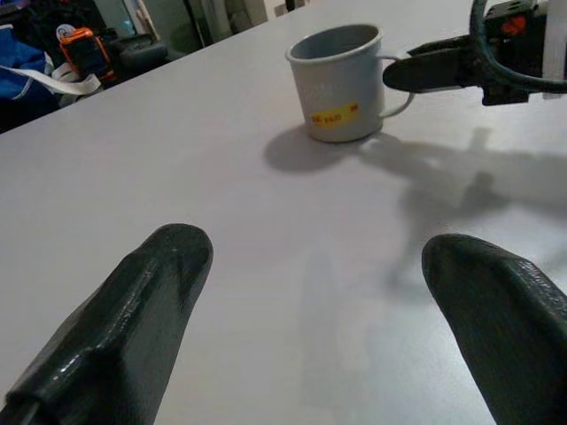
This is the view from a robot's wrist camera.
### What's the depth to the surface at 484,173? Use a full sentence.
The depth of the surface at 484,173 is 26.5 centimeters.

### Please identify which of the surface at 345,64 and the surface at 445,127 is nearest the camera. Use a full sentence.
The surface at 345,64 and the surface at 445,127 differ in depth, and the closer of them is the surface at 345,64.

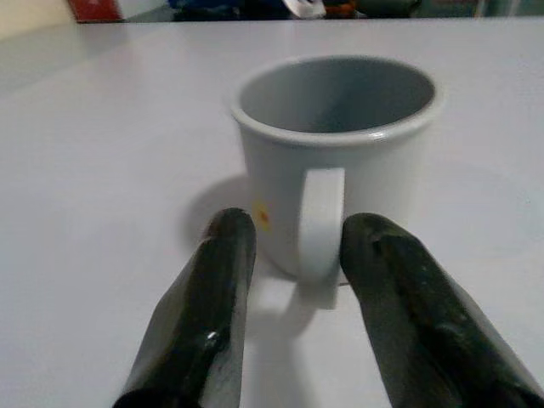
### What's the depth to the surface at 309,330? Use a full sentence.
The depth of the surface at 309,330 is 13.0 centimeters.

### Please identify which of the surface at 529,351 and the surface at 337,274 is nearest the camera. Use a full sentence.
The surface at 529,351 and the surface at 337,274 differ in depth, and the closer of them is the surface at 337,274.

